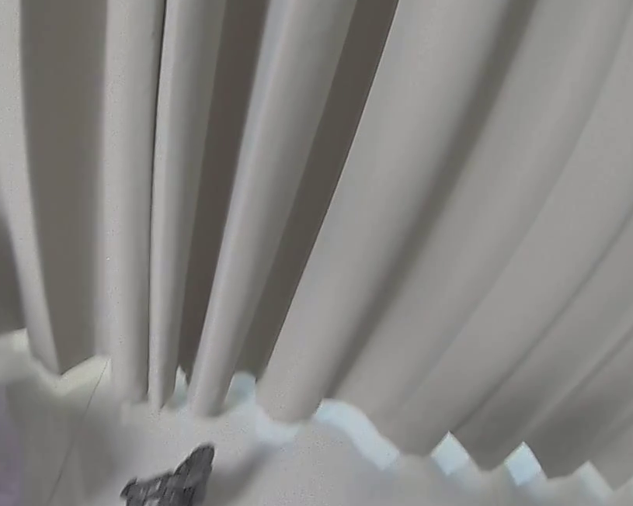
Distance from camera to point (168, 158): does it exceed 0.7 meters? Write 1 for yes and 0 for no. 0
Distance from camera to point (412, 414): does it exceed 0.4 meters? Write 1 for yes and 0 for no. 1
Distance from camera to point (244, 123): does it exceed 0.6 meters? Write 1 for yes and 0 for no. 0
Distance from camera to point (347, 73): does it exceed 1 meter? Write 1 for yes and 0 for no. 0
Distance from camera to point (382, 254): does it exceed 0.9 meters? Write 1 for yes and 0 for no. 0
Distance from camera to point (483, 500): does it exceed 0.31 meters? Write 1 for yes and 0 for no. 1
